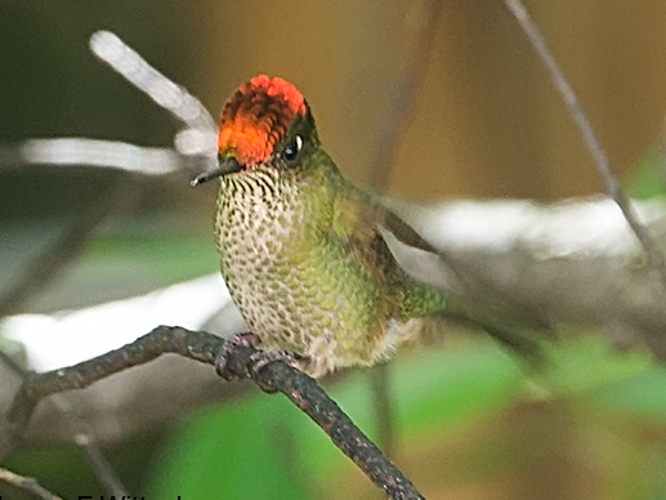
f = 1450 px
The hummingbird is roughly 2.8 centimeters across.
Seen from the camera, the hummingbird lies at a depth of 23.2 centimeters.
